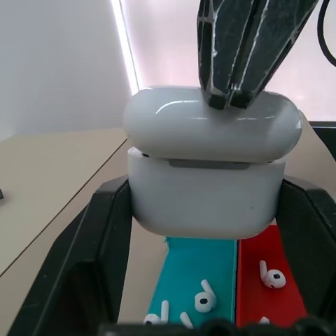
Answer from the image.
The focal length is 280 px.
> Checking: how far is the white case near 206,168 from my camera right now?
Its depth is about 8.3 cm.
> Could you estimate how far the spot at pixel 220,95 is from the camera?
I'd estimate 6.6 cm.
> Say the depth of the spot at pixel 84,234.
Estimated at 6.5 cm.
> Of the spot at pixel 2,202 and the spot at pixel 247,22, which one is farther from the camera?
The spot at pixel 2,202 is farther.
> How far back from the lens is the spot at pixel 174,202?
8.8 cm or so.
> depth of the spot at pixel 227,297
The camera is 21.4 cm from the spot at pixel 227,297.
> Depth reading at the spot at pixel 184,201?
8.8 cm.
